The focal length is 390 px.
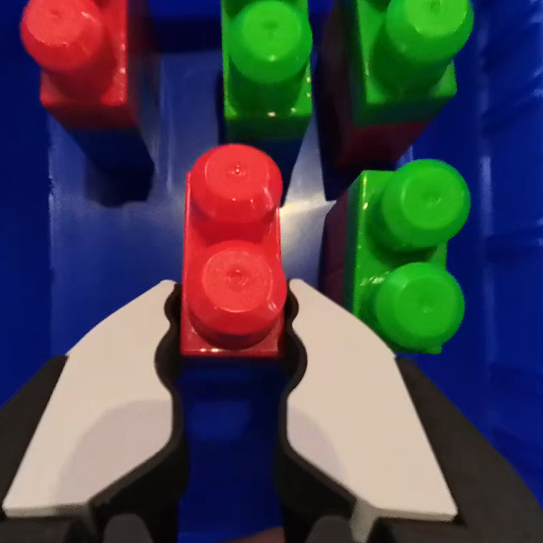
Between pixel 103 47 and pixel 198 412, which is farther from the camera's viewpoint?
pixel 198 412

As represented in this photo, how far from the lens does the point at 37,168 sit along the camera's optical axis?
0.613 feet

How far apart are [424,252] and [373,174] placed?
0.03 metres

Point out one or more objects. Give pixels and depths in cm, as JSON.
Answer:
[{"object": "two-stud red block", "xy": [232, 251], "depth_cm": 10.2}]

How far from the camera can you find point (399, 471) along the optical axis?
0.07 m

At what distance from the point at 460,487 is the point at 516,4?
6.19 inches

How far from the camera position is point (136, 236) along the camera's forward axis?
196 millimetres

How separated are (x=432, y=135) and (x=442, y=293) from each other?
9.8 centimetres

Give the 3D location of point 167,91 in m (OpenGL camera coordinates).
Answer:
(-0.054, 0.089, -0.208)

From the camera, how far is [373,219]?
0.463 ft

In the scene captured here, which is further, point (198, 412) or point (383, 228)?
point (198, 412)

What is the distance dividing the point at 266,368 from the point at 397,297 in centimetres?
8.9

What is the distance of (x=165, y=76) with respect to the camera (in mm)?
209

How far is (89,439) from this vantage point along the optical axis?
0.217 ft

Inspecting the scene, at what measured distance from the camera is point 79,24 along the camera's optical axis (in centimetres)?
12.7

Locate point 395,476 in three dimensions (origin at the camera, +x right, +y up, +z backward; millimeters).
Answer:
(21, -36, -66)

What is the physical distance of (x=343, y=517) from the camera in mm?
61
